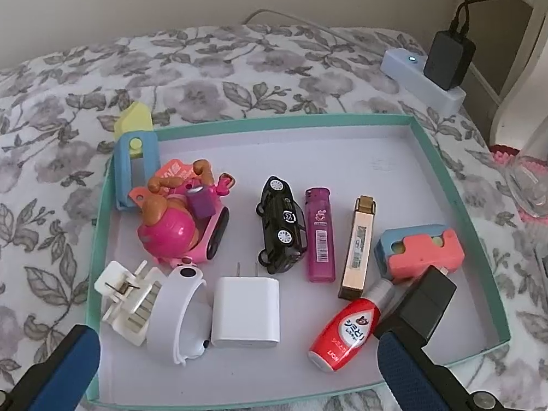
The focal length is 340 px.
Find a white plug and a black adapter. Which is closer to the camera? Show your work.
White plug: at (245, 310), depth ≈ 20.3 cm
Black adapter: at (443, 60), depth ≈ 29.8 cm
Compare the depths: 20.3 < 29.8
Answer: white plug
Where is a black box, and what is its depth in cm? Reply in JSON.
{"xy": [422, 309], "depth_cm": 18.1}
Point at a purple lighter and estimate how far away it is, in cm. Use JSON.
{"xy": [319, 234], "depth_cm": 24.7}
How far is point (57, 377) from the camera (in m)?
0.07
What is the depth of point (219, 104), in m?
0.36
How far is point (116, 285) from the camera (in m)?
0.20
